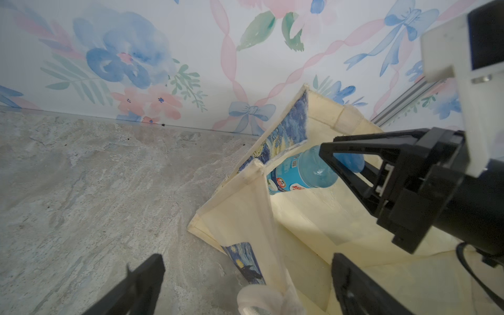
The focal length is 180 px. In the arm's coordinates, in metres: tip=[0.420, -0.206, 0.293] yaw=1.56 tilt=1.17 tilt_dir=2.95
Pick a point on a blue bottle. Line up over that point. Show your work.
Blue bottle: at (302, 170)
Spot straight below the gripper: (184, 292)
Gap right in the image ~ 0.093 m
Gap up in the image ~ 0.109 m
Image right, in the arm's axes = (cos(yaw), sin(yaw)) = (cos(1.56), sin(1.56)) = (0.011, 1.000)
Image up, in the arm's axes = (-sin(yaw), cos(yaw)) = (-1.000, 0.011)
Move = gap right * image right + gap up * image up = 0.093 * (0.011, 1.000) + 0.109 * (-1.000, 0.011) = (-0.108, 0.094) m
New position = tip + move = (0.420, -0.206) + (-0.108, 0.094) = (0.312, -0.112) m
Distance to move = sqrt((-0.108)**2 + 0.094**2) = 0.143 m
Already lined up (within 0.02 m)? 0.143 >= 0.02, so no
